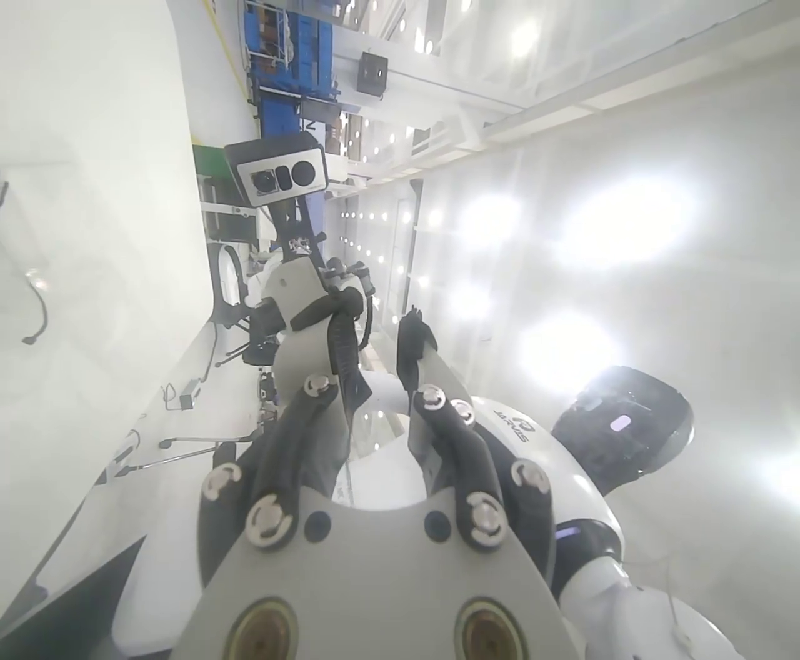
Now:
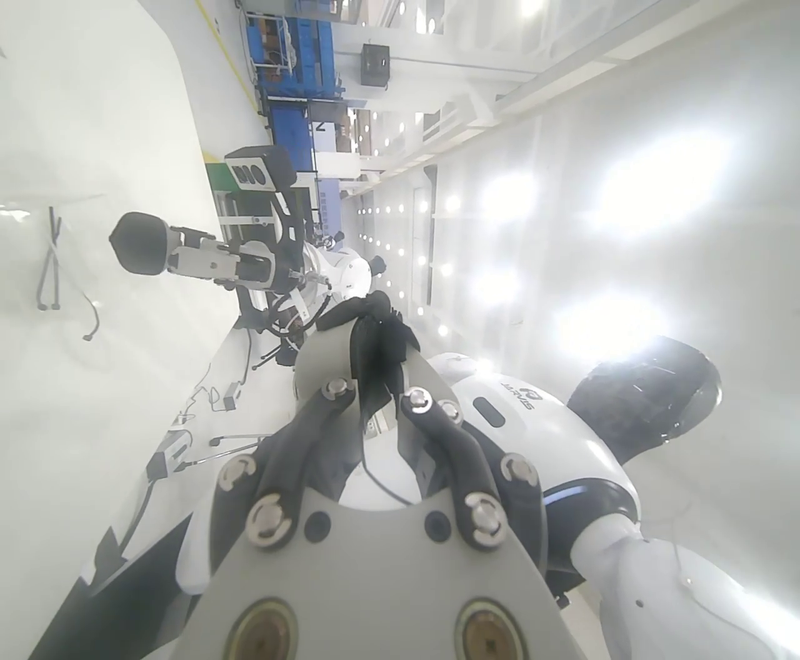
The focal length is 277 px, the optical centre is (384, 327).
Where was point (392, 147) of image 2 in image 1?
[381, 156]
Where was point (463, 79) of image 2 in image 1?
[455, 102]
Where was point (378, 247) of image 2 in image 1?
[358, 251]
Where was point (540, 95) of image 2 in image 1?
[525, 129]
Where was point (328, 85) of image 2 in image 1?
[324, 86]
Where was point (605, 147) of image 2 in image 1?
[579, 185]
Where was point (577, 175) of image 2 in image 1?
[553, 208]
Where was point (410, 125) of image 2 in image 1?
[400, 138]
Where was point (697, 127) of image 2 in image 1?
[659, 179]
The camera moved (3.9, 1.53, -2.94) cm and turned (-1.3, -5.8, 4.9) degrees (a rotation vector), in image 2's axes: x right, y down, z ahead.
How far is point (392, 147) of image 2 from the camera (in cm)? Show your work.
Match in image 1: (381, 156)
Lens distortion: small
Without the rotation = (381, 156) rotated by (1.3, 5.8, -4.9) degrees = (394, 147)
Parallax in x = 394 - 392 = 2 px, too small to triangulate
Estimated depth ≈ 597.0 cm
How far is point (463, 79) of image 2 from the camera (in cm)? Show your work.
Match in image 1: (455, 102)
Lens distortion: small
Without the rotation = (455, 102) rotated by (1.3, 5.8, -4.9) degrees = (466, 78)
Parallax in x = 466 - 463 = 3 px, too small to triangulate
Estimated depth ≈ 364.8 cm
